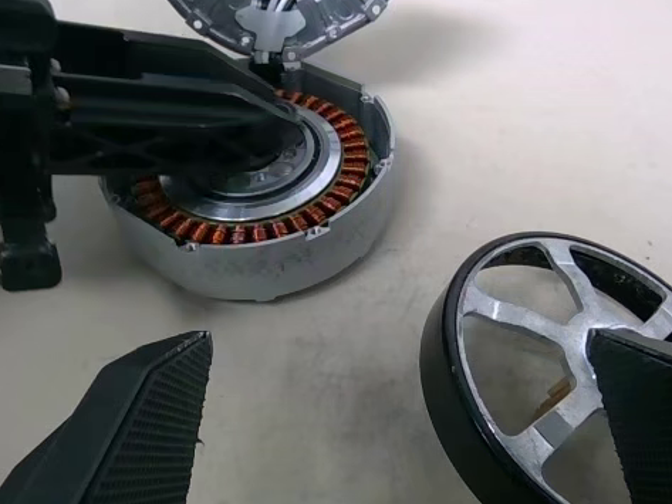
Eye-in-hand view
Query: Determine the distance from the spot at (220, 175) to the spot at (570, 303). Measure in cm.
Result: 11.2
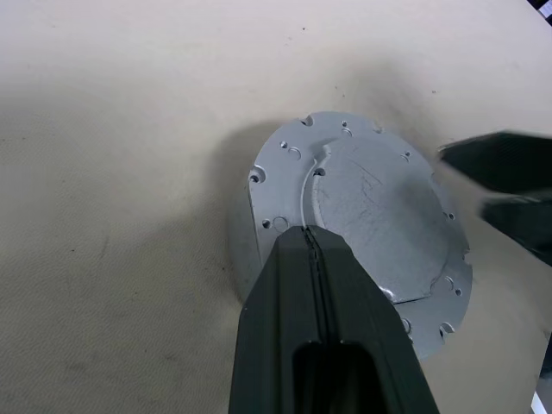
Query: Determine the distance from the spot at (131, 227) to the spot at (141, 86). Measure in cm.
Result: 6.3
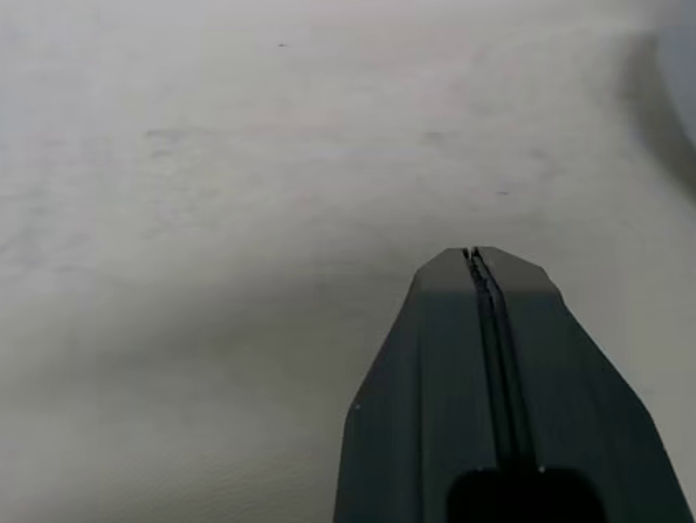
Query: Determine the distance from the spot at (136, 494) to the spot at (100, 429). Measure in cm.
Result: 1.4
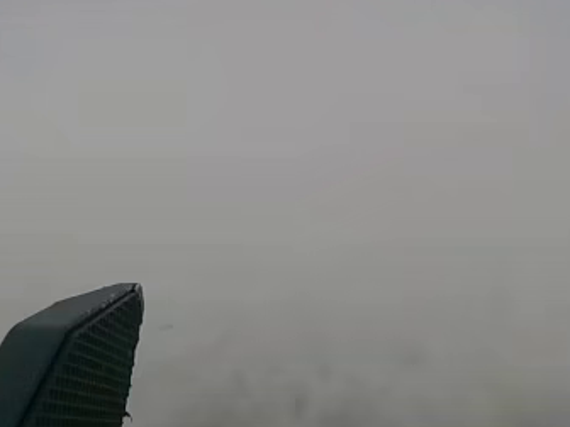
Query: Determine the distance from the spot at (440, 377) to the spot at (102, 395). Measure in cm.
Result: 9.7
